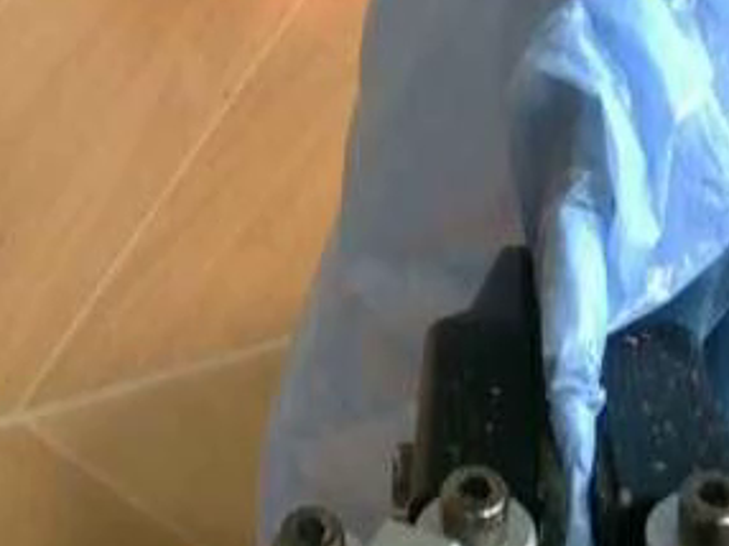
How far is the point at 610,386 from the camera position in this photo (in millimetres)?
99

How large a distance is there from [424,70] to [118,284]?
1.133 ft

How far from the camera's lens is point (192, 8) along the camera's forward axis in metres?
0.54

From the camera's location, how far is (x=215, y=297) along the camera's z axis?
1.502ft

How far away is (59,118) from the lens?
19.57 inches

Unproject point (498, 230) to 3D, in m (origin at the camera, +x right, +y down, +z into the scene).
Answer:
(0.021, -0.005, 0.128)

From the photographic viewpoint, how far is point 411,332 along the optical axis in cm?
14.2

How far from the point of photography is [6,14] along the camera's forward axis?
0.52m

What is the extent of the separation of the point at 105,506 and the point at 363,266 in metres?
0.29

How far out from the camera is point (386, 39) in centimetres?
15.1

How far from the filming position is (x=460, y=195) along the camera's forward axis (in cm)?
13.4

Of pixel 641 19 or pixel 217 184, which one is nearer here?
pixel 641 19

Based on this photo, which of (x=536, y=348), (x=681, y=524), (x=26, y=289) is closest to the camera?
(x=681, y=524)

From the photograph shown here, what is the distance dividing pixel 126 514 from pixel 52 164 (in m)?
0.16

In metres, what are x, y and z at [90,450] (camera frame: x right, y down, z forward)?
(-0.129, 0.064, 0.417)

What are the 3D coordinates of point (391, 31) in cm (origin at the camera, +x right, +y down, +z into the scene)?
(0.5, -3.2, 14.9)

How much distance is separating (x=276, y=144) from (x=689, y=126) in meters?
0.41

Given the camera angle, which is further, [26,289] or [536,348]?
[26,289]

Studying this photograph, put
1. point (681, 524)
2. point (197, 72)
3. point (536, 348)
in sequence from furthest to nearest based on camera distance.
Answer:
point (197, 72)
point (536, 348)
point (681, 524)

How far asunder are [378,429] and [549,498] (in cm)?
5.7

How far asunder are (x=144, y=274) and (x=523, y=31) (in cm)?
36.8

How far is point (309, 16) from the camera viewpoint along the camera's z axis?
1.804ft
